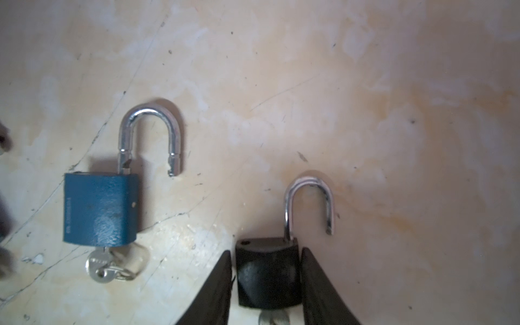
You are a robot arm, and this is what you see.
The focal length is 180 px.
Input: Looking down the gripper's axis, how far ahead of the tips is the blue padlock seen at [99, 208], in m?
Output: 0.011 meters.
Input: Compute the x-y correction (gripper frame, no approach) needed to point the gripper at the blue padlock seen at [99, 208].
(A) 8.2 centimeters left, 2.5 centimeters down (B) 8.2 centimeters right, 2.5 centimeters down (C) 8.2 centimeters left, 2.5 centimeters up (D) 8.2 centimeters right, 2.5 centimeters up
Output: C
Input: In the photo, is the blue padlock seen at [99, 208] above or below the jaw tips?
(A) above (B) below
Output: A
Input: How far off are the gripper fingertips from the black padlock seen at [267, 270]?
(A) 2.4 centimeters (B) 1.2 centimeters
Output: B
